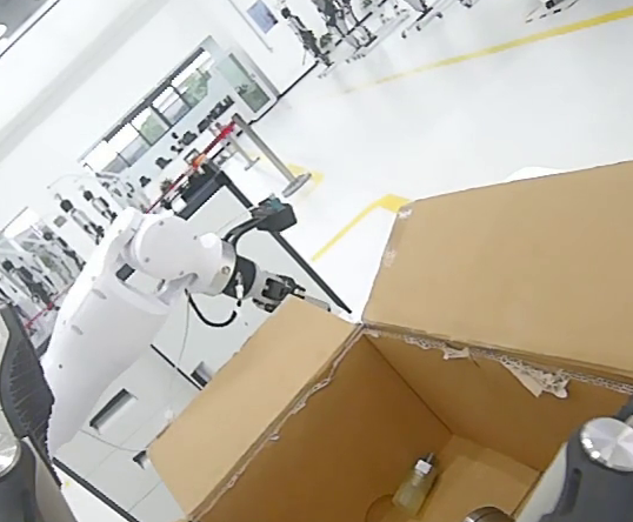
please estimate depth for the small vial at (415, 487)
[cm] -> 54 cm
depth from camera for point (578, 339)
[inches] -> 12 in
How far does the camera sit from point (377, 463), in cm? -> 54 cm
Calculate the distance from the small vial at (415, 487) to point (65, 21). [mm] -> 6151 mm
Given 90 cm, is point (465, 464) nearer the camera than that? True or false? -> True
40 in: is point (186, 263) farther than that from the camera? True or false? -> False
